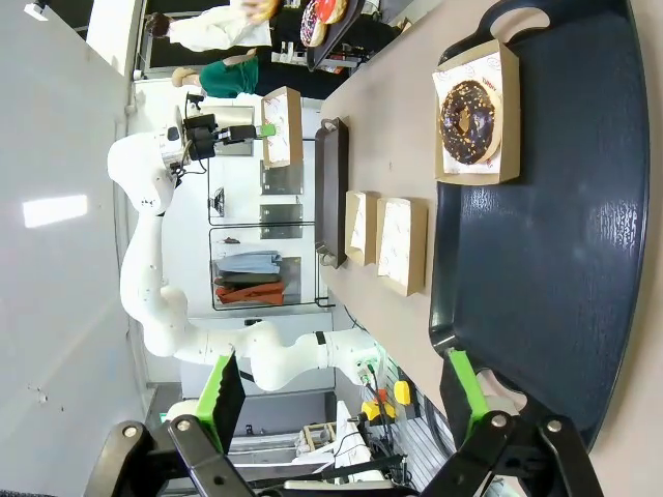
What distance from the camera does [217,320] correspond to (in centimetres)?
451.9

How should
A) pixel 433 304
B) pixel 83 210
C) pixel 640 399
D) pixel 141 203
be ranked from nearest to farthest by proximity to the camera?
pixel 640 399
pixel 433 304
pixel 141 203
pixel 83 210

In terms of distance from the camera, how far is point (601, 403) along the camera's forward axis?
23.7cm

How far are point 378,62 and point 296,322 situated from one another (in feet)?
13.925

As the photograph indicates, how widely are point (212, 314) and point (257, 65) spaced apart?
302.9 cm

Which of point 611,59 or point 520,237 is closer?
point 611,59

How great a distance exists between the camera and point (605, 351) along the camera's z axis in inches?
9.43

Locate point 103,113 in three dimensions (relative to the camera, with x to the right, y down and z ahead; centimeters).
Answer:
(-248.8, -153.9, 326.4)

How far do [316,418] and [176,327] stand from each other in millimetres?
4472

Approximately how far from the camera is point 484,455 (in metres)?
0.077

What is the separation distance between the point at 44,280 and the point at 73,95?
1.649 meters

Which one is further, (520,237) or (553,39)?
(520,237)

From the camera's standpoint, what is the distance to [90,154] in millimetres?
3041

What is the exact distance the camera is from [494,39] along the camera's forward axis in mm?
302

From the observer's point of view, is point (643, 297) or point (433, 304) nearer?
point (643, 297)

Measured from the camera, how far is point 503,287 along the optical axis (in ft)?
1.207

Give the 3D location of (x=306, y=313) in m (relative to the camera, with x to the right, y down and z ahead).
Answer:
(-0.383, 0.705, 4.714)

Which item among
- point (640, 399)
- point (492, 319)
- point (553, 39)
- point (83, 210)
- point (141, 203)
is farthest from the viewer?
point (83, 210)

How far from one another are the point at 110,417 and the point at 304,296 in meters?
2.755

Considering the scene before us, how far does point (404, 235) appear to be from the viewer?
566mm

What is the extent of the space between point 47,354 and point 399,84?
281.9 cm

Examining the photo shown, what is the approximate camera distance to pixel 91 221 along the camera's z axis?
123.56 inches

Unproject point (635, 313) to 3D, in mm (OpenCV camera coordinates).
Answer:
(224, 42, 216)
